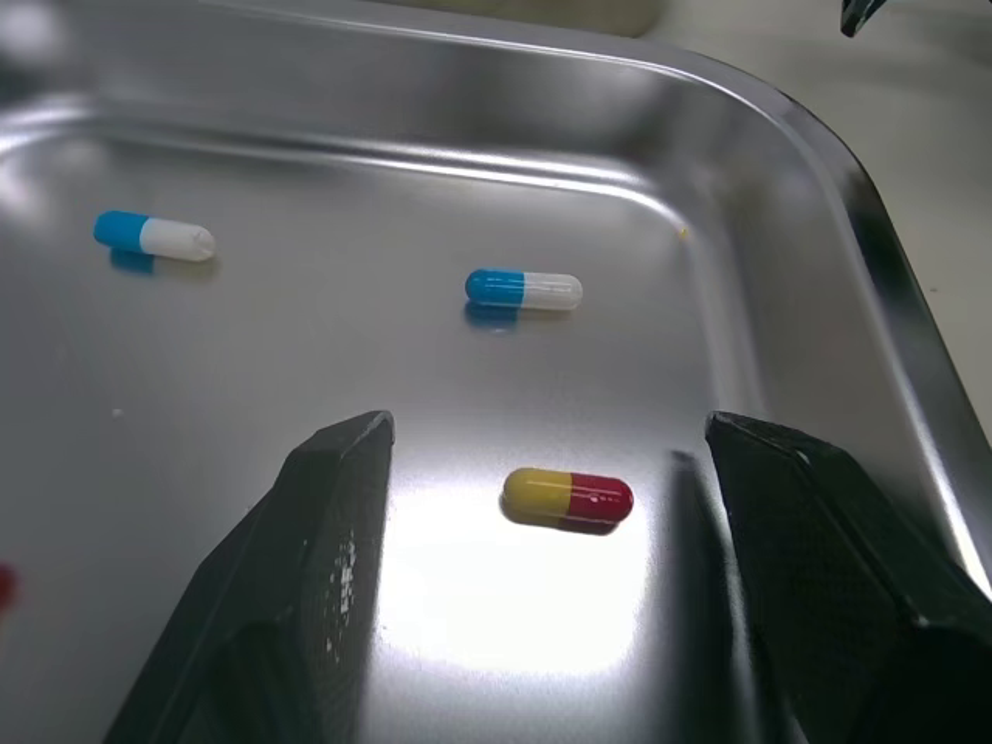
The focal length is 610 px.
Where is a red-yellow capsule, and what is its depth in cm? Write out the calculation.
Pixel: (532, 492)
Edges: (504, 488), (632, 503)
Size in pixels = √((632 - 504)² + (503 - 488)²) = 129 px
Physical size ≈ 2.1 cm
Depth = focal length · physical size / size in pixels = 610 · 2.1 / 129 = 9.9 cm
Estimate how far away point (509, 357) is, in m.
0.119
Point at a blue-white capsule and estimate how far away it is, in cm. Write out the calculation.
Pixel: (501, 287)
Edges: (465, 285), (581, 294)
Size in pixels = √((581 - 465)² + (294 - 285)²) = 116 px
Physical size ≈ 2.4 cm
Depth = focal length · physical size / size in pixels = 610 · 2.4 / 116 = 12.6 cm
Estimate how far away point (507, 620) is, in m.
0.092
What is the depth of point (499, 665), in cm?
8.8
